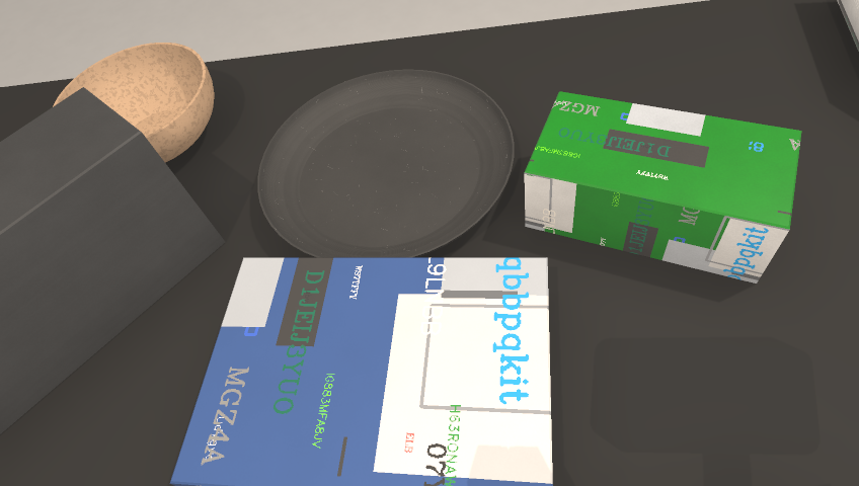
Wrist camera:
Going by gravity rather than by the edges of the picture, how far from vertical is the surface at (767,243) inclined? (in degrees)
Approximately 0 deg
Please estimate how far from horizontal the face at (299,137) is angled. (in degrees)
Approximately 31 deg
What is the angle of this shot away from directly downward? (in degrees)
Approximately 36 deg
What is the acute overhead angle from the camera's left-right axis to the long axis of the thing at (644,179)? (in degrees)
Approximately 23 deg
